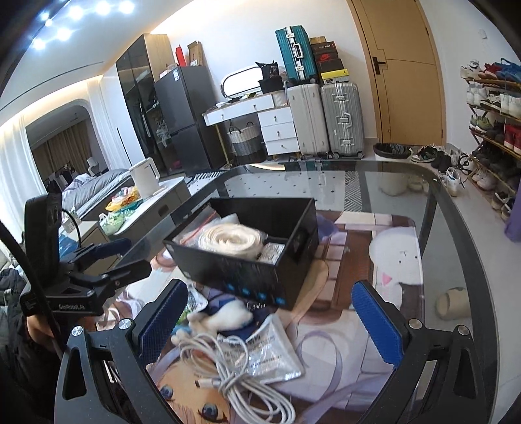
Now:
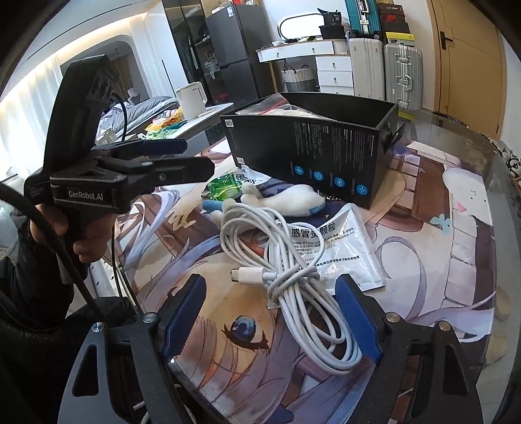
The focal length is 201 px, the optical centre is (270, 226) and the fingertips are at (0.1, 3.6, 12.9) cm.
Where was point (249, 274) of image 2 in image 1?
[204, 383]
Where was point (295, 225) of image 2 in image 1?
[231, 339]
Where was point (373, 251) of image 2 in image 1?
[292, 350]
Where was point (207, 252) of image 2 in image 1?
[176, 359]
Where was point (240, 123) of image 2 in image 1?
[178, 248]
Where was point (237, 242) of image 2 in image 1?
[193, 358]
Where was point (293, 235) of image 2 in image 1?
[230, 347]
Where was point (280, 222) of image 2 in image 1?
[216, 346]
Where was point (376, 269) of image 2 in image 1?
[295, 363]
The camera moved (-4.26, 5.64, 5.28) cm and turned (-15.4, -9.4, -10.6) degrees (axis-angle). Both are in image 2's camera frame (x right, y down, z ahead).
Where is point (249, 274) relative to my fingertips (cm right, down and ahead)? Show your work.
Same point in image 1: (204, 383)
Lens distortion: too large to triangulate
Depth by eye ≈ 11.0 cm
Right of the camera = (x - centre x) × depth / focal length = (249 - 270) × 11.0 / 201 = -1.1 cm
Down from the camera = (y - centre y) × depth / focal length = (274 - 226) × 11.0 / 201 = 2.6 cm
From the fingertips = (right, down, depth) - fingertips = (-1.1, 2.6, 11.0) - (0.1, 3.6, 12.9) = (-1.2, -1.0, -1.9) cm
Would closing now pinch that exact spot? maybe
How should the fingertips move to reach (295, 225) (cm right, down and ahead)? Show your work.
Same point in image 1: (231, 339)
Lens distortion: too large to triangulate
Depth by eye ≈ 14.2 cm
Right of the camera = (x - centre x) × depth / focal length = (295 - 270) × 14.2 / 201 = 1.8 cm
Down from the camera = (y - centre y) × depth / focal length = (225 - 226) × 14.2 / 201 = -0.1 cm
From the fingertips = (right, down, depth) - fingertips = (1.8, -0.1, 14.2) - (0.1, 3.6, 12.9) = (1.7, -3.7, 1.3) cm
Would closing now pinch that exact spot? no
